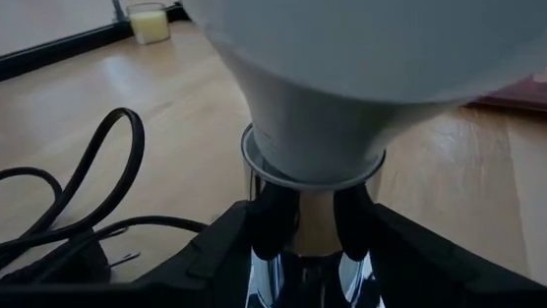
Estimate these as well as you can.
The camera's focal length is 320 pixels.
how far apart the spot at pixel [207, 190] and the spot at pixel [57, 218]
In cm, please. roughly 8.3cm
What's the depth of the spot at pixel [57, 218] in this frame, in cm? roughly 17.8cm
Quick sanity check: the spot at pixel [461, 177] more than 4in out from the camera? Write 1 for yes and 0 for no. 1
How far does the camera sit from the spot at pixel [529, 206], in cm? roughly 17.2cm
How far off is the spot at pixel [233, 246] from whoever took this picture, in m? roughly 0.072m
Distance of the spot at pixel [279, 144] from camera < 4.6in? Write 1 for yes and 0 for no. 1
